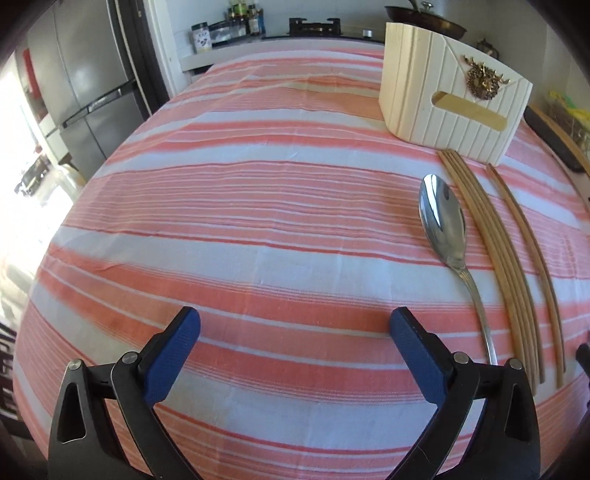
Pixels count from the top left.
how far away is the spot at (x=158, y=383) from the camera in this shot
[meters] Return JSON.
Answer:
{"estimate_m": 0.061}
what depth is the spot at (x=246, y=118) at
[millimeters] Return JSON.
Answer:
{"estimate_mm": 231}
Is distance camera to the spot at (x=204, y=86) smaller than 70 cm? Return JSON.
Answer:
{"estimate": true}
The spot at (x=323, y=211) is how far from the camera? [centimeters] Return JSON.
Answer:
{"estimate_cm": 14.9}
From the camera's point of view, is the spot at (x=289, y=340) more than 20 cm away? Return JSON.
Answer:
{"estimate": false}
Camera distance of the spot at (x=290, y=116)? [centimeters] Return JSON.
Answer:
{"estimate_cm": 22.7}
